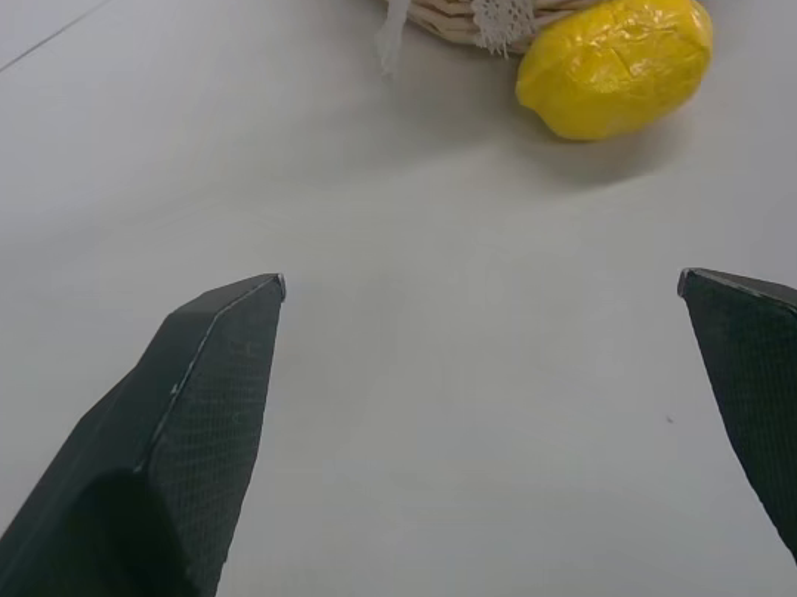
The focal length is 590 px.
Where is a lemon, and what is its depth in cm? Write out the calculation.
Location: (615, 59)
Edges: (591, 7), (643, 127)
Apparent size = sqrt((643 - 591)^2 + (127 - 7)^2) = 131 px
Real size ≈ 4.9 cm
Depth = focal length * real size / apparent size = 590 * 4.9 / 131 = 22.1 cm
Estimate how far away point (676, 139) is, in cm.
24.0
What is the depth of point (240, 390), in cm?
7.7
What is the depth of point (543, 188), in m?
0.231
